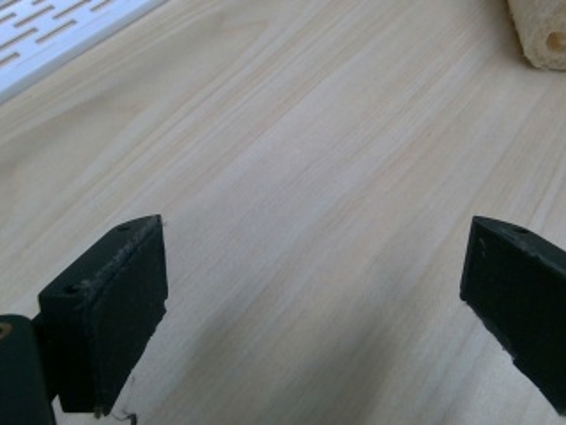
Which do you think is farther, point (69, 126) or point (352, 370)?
point (69, 126)

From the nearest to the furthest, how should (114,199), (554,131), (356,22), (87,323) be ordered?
1. (87,323)
2. (114,199)
3. (554,131)
4. (356,22)

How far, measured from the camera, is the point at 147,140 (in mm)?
159

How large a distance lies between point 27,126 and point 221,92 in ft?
0.274

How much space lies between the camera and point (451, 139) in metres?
0.166

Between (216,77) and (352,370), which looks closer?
(352,370)

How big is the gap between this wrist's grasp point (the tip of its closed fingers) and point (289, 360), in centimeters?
4.1

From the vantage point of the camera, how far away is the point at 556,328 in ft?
0.229

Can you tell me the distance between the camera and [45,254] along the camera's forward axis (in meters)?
0.136

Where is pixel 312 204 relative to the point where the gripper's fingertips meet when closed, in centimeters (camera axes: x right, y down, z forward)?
(0.2, -1.1, 3.5)

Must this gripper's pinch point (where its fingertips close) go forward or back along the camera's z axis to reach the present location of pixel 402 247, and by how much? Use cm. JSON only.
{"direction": "forward", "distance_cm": 2.8}

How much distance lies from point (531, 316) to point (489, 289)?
12mm

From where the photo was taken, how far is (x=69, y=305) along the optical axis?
0.205 feet

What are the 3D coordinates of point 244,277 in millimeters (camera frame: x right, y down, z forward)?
(-13, 23, 134)

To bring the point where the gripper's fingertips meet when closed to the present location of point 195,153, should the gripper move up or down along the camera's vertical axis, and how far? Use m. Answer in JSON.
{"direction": "up", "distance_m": 0.032}

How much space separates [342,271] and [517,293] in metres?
0.064

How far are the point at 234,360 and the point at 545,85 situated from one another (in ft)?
0.615

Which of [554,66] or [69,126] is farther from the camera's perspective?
[554,66]

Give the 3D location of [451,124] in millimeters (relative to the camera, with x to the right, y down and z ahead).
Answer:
(74, -39, 169)

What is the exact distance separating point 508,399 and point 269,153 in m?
0.119

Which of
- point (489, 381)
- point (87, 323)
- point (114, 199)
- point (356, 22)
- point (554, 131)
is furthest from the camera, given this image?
point (356, 22)

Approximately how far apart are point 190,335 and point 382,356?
63 mm

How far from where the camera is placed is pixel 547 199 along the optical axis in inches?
6.02

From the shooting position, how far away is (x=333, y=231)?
0.470ft

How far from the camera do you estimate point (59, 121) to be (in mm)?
163

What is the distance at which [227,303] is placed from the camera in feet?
0.426

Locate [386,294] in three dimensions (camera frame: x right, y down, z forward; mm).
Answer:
(36, 28, 133)
